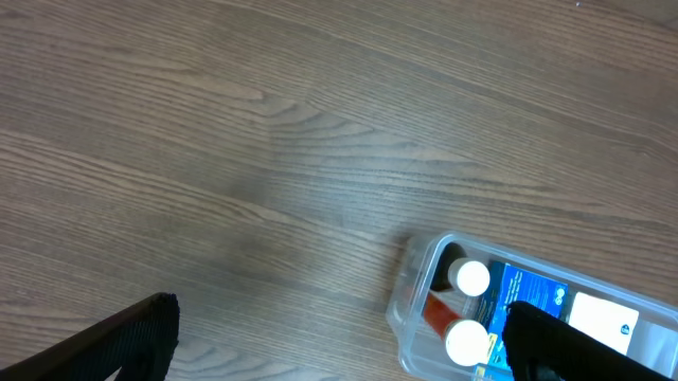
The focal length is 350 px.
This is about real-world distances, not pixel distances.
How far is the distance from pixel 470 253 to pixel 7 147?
20.38 inches

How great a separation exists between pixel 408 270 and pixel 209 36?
1.136 ft

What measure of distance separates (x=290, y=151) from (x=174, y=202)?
5.39 inches

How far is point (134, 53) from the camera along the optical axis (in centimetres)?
36.8

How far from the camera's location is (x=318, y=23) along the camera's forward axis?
1.295ft

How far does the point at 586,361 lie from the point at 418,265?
0.332 meters

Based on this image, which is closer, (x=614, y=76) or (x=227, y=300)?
(x=227, y=300)

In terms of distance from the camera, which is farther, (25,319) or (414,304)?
(25,319)

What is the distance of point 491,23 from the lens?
0.422 metres

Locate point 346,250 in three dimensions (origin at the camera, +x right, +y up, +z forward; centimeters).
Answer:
(0.7, -6.6, 39.3)

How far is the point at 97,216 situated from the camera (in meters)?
0.360

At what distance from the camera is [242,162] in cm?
38.0

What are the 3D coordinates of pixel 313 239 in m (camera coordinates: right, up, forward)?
(-0.031, -0.054, 0.388)

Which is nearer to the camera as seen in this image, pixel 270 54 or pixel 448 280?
pixel 448 280

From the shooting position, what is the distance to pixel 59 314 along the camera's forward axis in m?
0.353

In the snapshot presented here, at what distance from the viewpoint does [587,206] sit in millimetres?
434

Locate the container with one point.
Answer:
(408, 286)

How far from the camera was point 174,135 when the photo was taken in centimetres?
37.1
